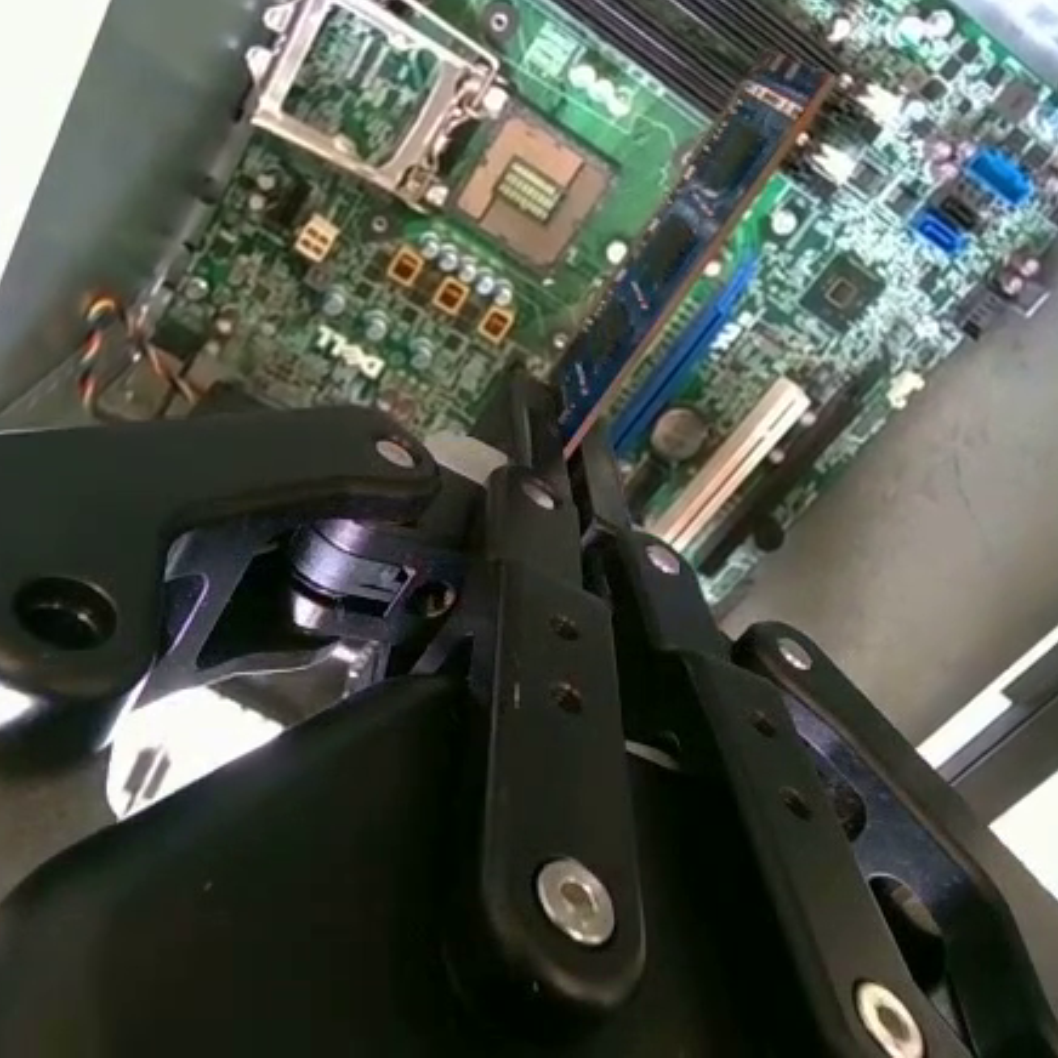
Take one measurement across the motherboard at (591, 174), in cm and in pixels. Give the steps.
Actual size ≈ 25.1 cm
Edge pixels: (267, 43), (980, 331)
Apparent size = √((980 - 267)² + (331 - 43)²) = 769 px
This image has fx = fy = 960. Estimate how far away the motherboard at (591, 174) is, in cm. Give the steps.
Distance from the camera = focal length × actual size / apparent size = 960 × 25.1 / 769 = 31.3 cm
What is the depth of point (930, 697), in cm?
27.5
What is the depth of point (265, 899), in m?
0.061
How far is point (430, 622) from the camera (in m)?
0.114
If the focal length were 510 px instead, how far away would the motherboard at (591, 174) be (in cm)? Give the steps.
Distance from the camera = focal length × actual size / apparent size = 510 × 25.1 / 769 = 16.6 cm
